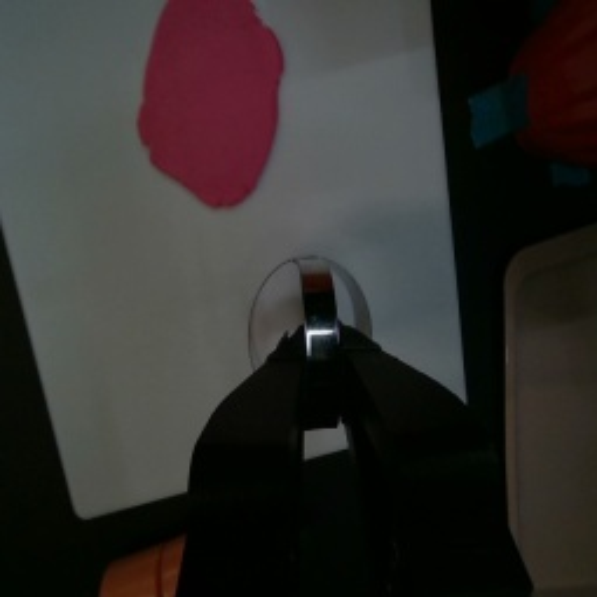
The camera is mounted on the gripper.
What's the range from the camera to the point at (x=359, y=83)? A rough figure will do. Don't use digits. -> eight inches
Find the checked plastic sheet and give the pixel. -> can't see any checked plastic sheet
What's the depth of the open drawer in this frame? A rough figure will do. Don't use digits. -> can't see any open drawer
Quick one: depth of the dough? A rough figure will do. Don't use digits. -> eight inches
